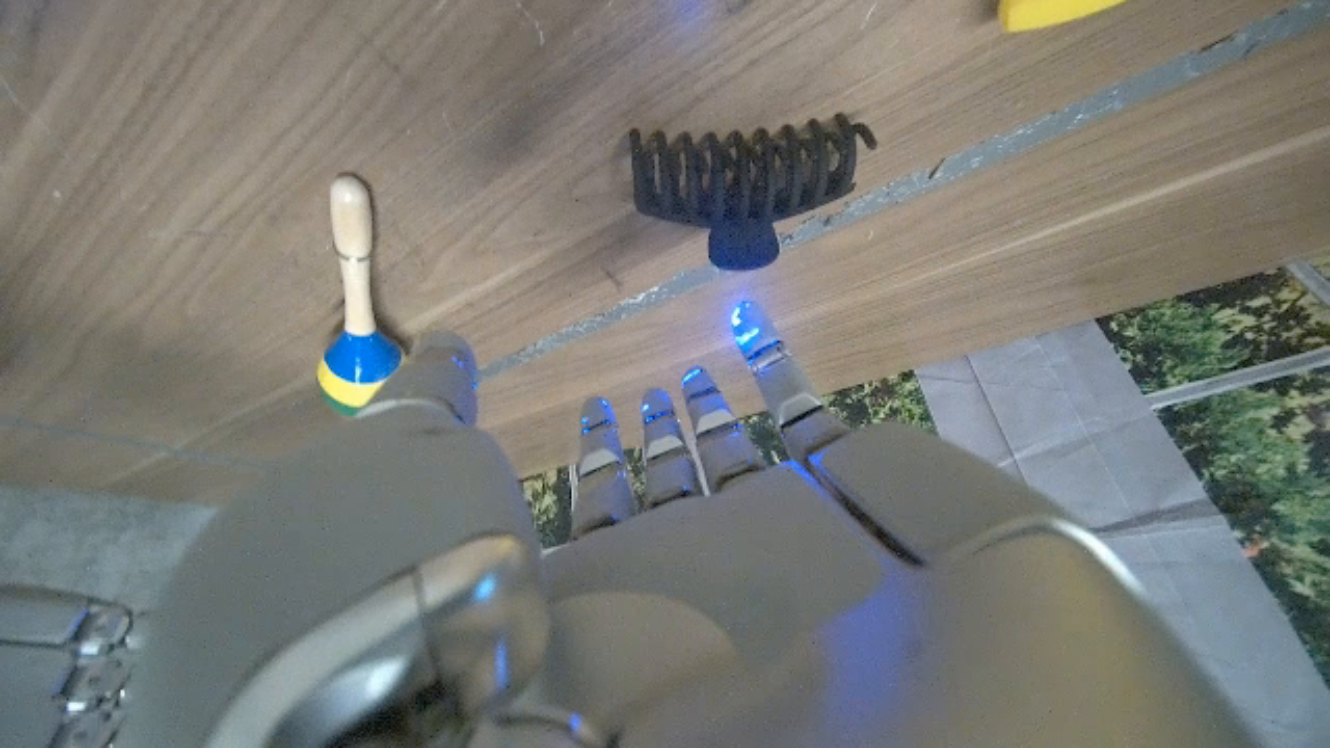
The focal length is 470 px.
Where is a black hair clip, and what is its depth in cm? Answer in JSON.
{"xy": [736, 171], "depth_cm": 21.5}
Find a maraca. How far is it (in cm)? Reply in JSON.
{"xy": [354, 312], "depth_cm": 28.1}
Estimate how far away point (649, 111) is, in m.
0.212
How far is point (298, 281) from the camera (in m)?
0.288
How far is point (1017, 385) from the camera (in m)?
0.432
